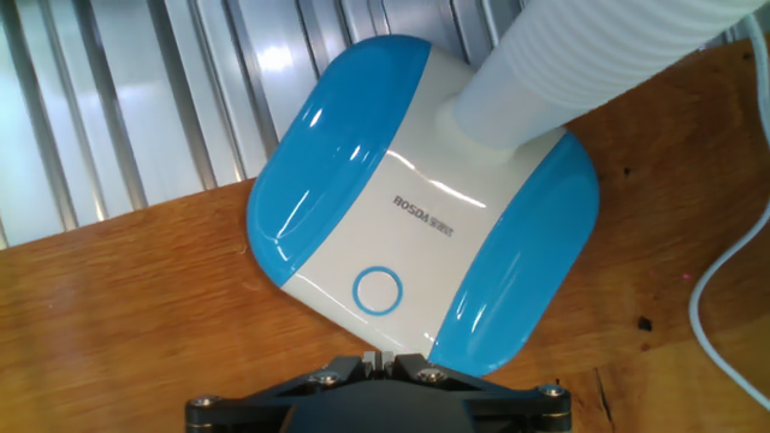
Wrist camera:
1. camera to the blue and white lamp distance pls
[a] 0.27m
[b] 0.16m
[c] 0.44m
a
